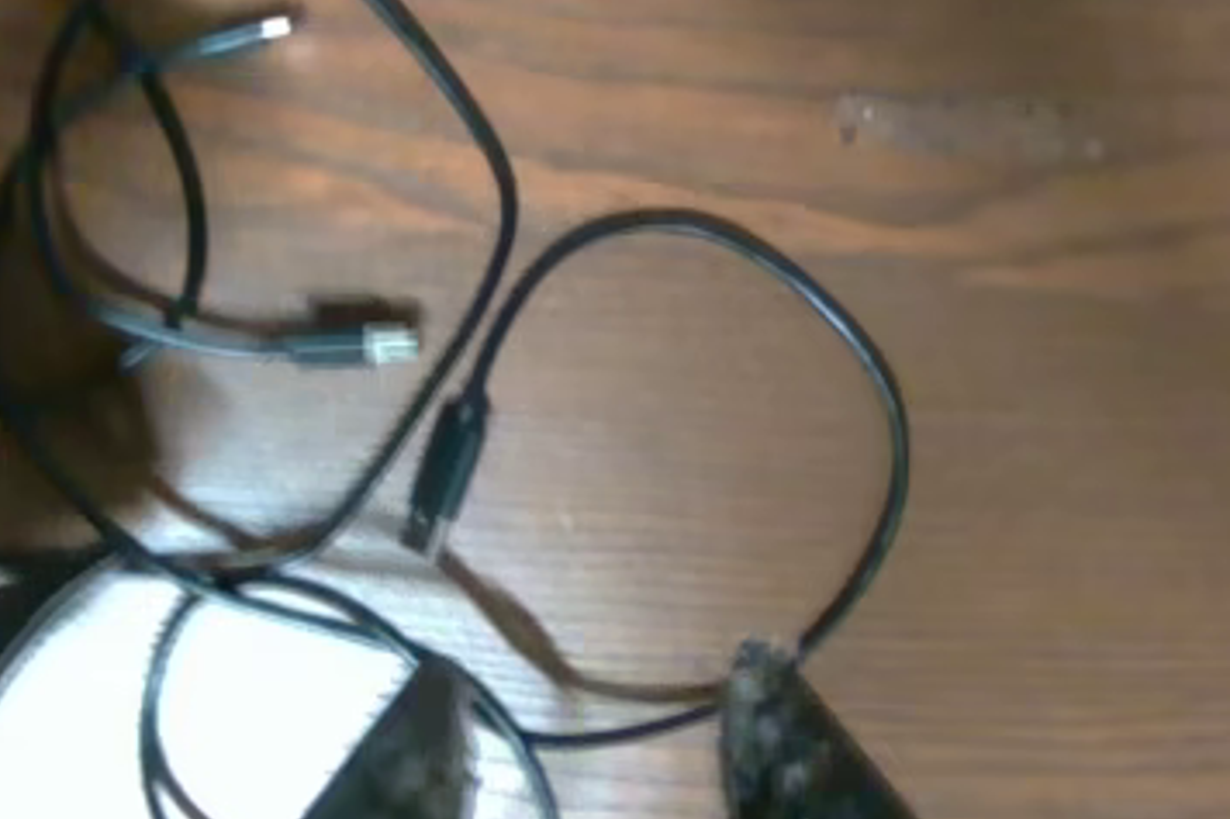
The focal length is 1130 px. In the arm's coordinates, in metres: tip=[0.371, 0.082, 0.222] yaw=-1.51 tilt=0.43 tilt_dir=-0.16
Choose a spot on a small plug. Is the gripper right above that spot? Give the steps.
Small plug: pixel (464, 419)
Where the gripper would land: (498, 474)
Error right in the image ≈ -0.010 m
Error up in the image ≈ 0.016 m
Image right, in the arm's axes = (cos(yaw), sin(yaw)) = (cos(-1.51), sin(-1.51)) = (0.061, -0.998)
Image up, in the arm's axes = (-sin(yaw), cos(yaw)) = (0.998, 0.061)
Move = error right · image right + error up · image up = -0.010 · (0.061, -0.998) + 0.016 · (0.998, 0.061) = (0.015, 0.011) m
Goal = tip + move = (0.371, 0.082) + (0.015, 0.011) = (0.386, 0.093) m
Distance to move = √(0.015² + 0.011²) = 0.019 m
Lined up (within 0.02 m)? 0.019 < 0.02, so yes
